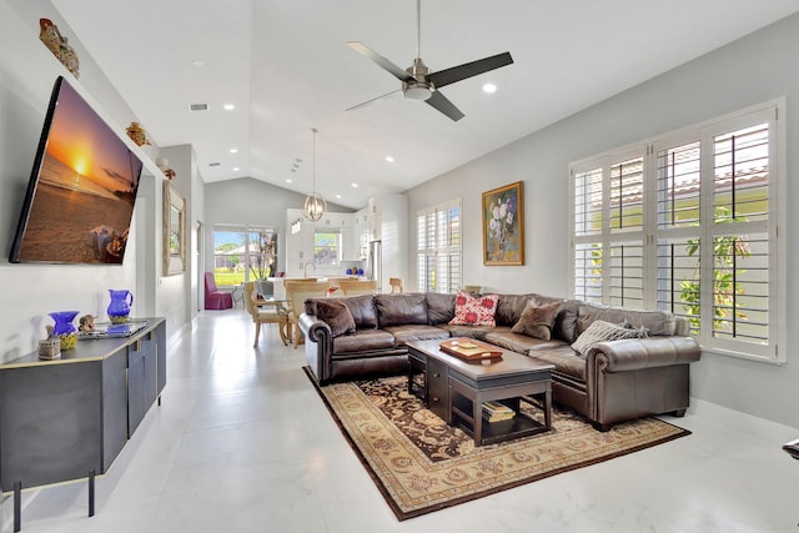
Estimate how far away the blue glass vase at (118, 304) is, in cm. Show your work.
Endpoints: (120, 289), (120, 323)
Real size ≈ 26.1 cm
Apparent size = 323 - 289 = 34 px
Focal length ≈ 380 px
Distance = focal length * real size / apparent size = 380 * 26.1 / 34 = 291.7 cm
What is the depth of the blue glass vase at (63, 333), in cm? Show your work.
Endpoints: (63, 311), (63, 350)
Real size ≈ 22.7 cm
Apparent size = 350 - 311 = 39 px
Distance = focal length * real size / apparent size = 380 * 22.7 / 39 = 221.2 cm
